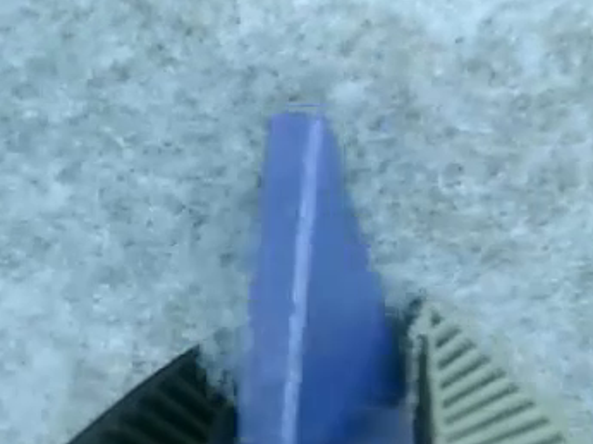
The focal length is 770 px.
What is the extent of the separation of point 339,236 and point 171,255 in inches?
1.04

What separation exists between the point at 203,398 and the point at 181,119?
4.0cm

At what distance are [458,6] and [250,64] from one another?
2.7 centimetres

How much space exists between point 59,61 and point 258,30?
0.084 feet

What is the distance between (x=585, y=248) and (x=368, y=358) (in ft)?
0.116

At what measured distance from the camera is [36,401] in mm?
130

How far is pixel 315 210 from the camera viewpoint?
0.323 ft

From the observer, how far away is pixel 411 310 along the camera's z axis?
0.118m

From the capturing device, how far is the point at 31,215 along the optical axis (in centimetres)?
11.1

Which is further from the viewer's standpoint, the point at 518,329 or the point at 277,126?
the point at 518,329

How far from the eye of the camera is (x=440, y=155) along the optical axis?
105 millimetres

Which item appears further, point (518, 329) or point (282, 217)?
point (518, 329)

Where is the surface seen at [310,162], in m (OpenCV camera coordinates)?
(0.002, -0.007, 0.097)

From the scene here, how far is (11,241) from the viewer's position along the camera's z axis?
11.4cm

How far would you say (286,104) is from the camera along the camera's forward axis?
10.2cm

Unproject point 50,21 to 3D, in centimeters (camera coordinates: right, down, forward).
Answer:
(-3.0, -2.5, 9.7)

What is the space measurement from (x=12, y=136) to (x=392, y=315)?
6.0cm

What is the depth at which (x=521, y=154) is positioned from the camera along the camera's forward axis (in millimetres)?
105

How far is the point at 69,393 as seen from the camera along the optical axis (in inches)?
5.06

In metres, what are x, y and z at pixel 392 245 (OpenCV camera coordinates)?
(0.014, 0.003, 0.113)
